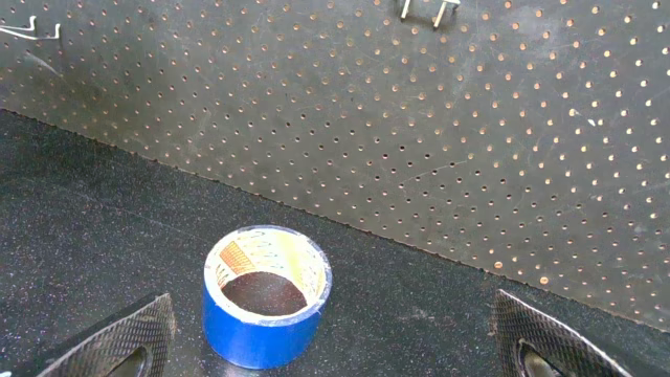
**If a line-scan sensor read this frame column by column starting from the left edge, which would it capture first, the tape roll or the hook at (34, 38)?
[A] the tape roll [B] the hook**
B

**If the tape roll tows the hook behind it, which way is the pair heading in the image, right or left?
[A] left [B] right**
B

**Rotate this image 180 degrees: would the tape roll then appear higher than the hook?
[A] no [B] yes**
B

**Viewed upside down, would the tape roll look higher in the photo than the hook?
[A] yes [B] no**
A

